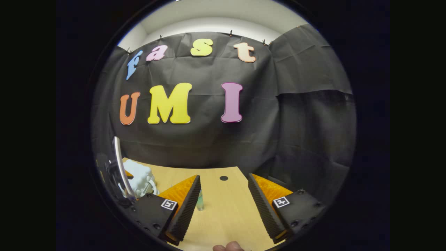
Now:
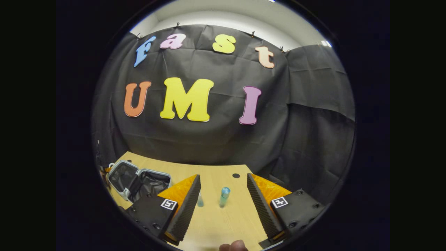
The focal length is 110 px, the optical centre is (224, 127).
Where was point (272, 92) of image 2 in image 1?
[257, 86]
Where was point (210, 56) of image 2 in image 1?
[190, 61]
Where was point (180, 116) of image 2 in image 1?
[164, 120]
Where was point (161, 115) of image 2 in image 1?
[149, 121]
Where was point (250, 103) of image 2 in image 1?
[230, 100]
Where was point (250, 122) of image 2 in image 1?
[234, 120]
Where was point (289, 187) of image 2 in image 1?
[291, 187]
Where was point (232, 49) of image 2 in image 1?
[209, 51]
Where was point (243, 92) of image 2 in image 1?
[222, 90]
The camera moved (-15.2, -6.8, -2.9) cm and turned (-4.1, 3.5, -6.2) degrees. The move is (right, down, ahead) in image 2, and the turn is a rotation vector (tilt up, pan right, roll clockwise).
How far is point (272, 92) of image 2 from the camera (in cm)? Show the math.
Same point in image 1: (257, 86)
Lens distortion: too large to triangulate
Estimated depth ≈ 85.0 cm
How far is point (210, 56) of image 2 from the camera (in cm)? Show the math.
Same point in image 1: (190, 61)
Lens distortion: too large to triangulate
Estimated depth ≈ 64.8 cm
